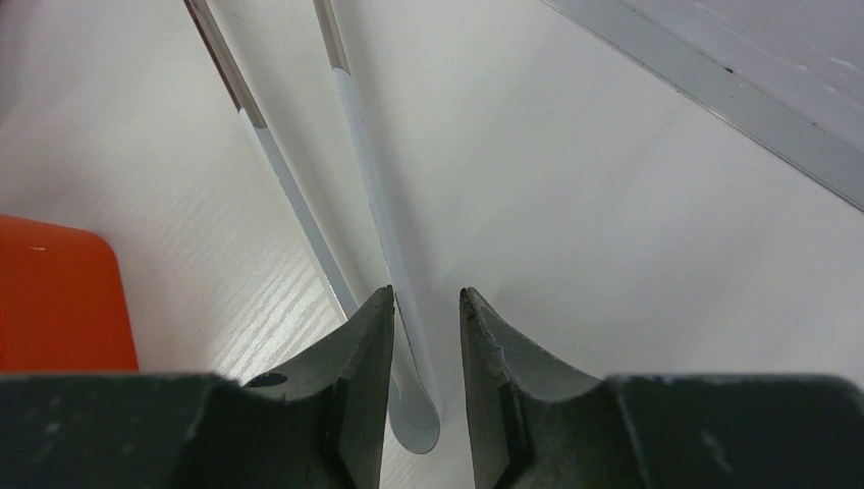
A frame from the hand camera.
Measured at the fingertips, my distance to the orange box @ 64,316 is 13 cm.
